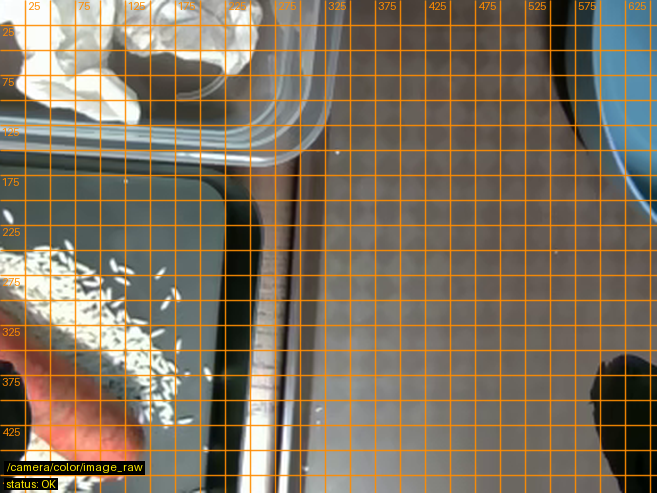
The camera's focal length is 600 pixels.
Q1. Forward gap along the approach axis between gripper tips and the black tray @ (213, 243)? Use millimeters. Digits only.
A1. 145

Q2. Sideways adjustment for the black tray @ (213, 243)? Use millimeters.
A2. left: 38

